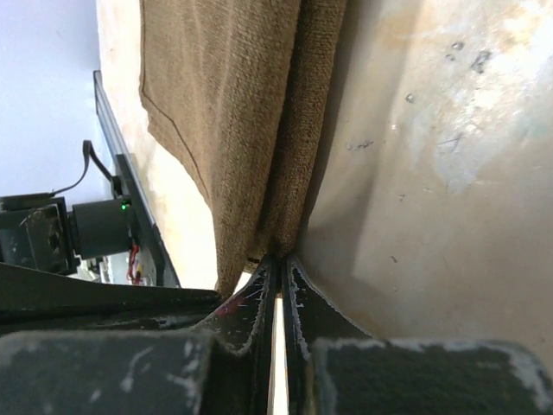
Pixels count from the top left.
How far is the spot at pixel (302, 304) from me, looking through this camera?
A: 92 mm
B: 139 mm
C: 40 mm
D: 61 mm
=> A
Farther one, the spot at pixel (519, 26) or the spot at pixel (56, 161)?
A: the spot at pixel (56, 161)
B: the spot at pixel (519, 26)
=> A
Say whether the spot at pixel (159, 186) sits closer to the lens than the spot at pixel (300, 143) does.
A: Yes
B: No
=> B
How do the spot at pixel (529, 118) and the spot at pixel (151, 258) compare, which is closer to the camera?
A: the spot at pixel (151, 258)
B: the spot at pixel (529, 118)
=> B
How distant is the spot at pixel (56, 161) from the spot at pixel (151, 258)?
A: 224 mm
B: 425 mm
=> B
